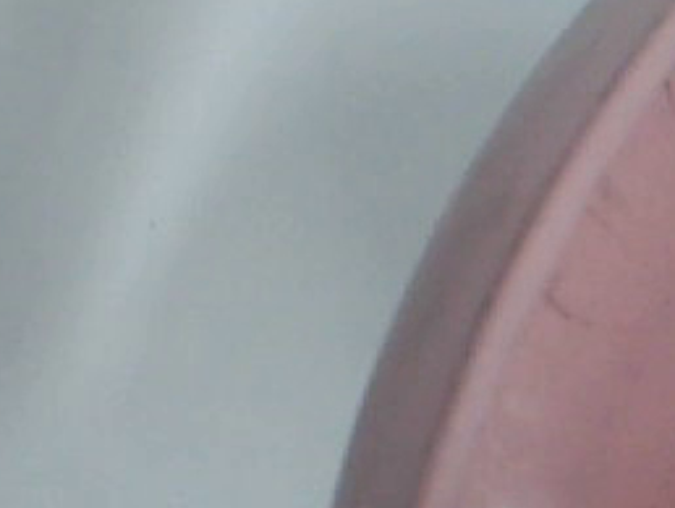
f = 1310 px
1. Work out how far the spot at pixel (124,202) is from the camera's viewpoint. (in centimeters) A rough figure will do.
approximately 27 cm
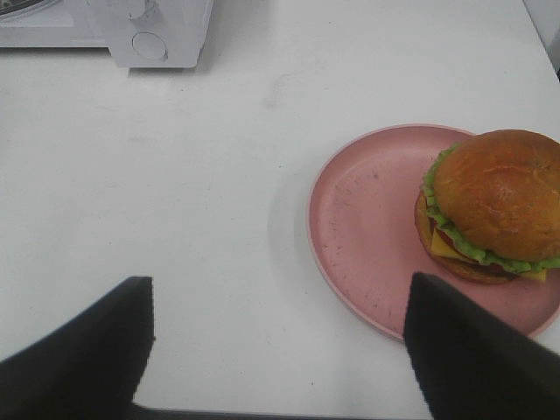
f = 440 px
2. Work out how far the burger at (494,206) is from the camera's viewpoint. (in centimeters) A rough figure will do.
approximately 29 cm
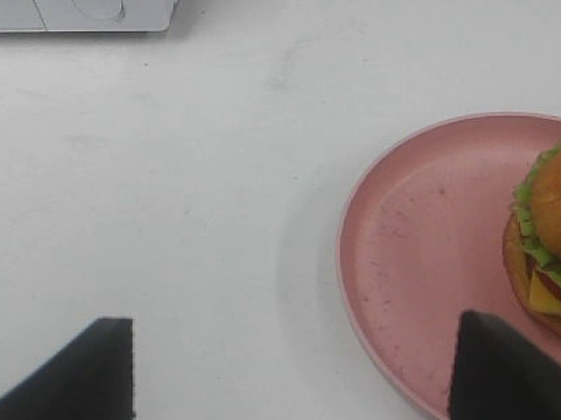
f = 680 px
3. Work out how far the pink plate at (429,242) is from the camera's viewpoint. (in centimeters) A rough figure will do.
approximately 40 cm
